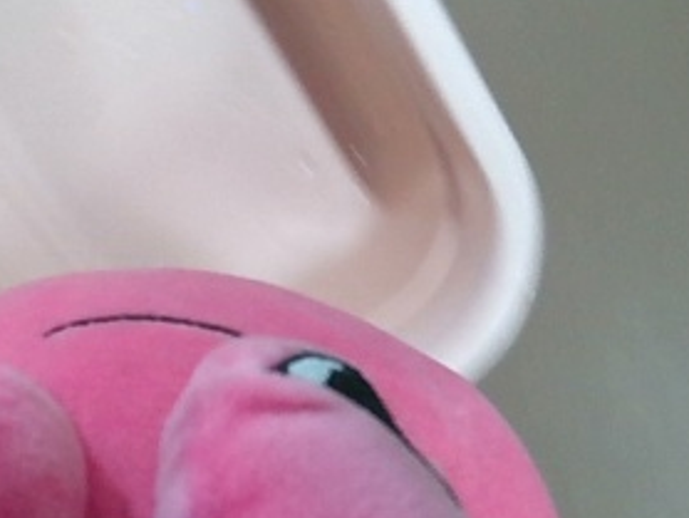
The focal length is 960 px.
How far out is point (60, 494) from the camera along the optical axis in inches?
4.10

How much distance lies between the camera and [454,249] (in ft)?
1.21

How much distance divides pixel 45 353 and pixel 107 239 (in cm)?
30.2

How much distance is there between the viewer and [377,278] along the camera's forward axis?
1.326 ft

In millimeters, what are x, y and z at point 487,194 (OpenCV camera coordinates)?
(45, -20, 325)

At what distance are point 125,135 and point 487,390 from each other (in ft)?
0.70

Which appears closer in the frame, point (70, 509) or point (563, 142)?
point (70, 509)

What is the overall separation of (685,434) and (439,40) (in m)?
0.29

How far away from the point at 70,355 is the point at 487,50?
338mm

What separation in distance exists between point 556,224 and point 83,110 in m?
0.22

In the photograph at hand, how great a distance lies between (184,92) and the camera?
41.4 cm

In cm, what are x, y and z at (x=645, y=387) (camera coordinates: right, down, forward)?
(14.8, 6.5, 49.5)

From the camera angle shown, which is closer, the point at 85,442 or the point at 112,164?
the point at 85,442

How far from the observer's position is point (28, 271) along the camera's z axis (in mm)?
424

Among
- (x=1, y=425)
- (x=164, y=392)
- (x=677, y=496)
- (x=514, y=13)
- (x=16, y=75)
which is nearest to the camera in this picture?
(x=1, y=425)

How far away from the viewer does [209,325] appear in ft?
0.48

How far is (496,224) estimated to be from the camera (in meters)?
0.32

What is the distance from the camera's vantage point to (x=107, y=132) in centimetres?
41.5

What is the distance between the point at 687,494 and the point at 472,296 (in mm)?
255

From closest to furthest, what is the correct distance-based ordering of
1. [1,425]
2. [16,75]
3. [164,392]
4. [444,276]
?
[1,425] → [164,392] → [444,276] → [16,75]

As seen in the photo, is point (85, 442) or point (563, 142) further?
point (563, 142)

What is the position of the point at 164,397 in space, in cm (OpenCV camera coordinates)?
(-2.4, 1.9, 12.6)

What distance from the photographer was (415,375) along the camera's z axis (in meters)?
0.16
